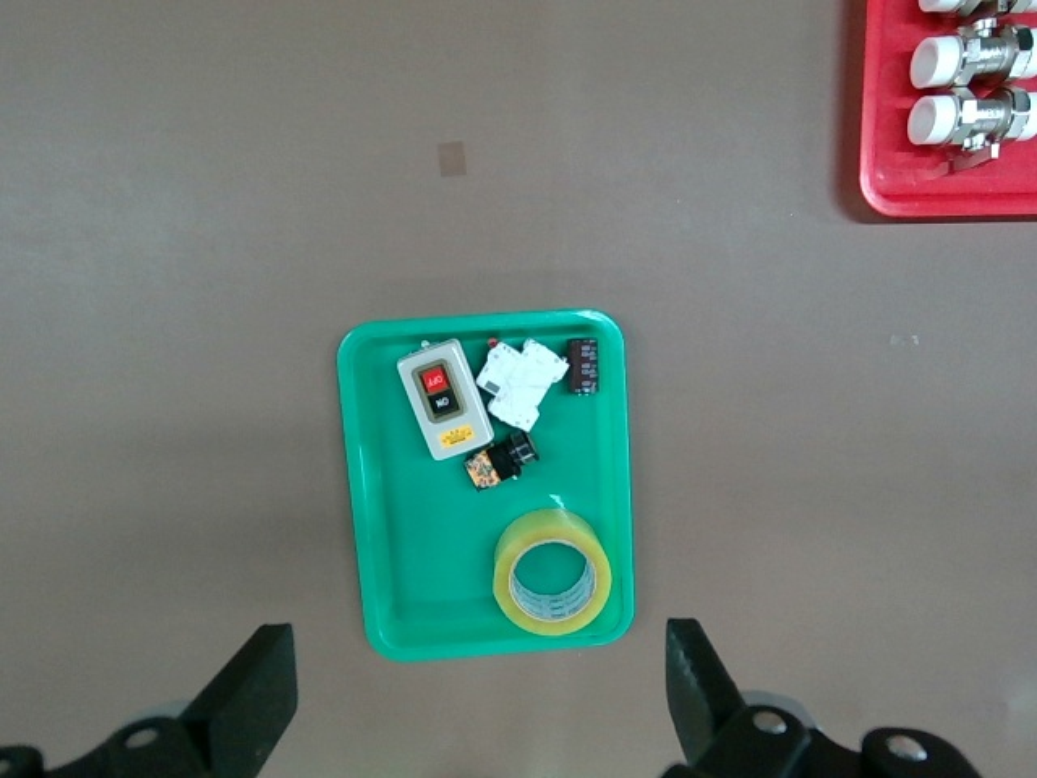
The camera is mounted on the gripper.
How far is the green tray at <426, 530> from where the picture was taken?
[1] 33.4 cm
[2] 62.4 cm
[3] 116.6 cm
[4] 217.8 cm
2
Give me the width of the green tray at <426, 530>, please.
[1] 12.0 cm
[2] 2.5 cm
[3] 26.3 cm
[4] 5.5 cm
3
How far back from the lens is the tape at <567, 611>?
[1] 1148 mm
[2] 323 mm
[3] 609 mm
3
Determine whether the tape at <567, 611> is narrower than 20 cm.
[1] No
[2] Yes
2
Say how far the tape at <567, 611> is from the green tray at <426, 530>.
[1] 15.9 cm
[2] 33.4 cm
1
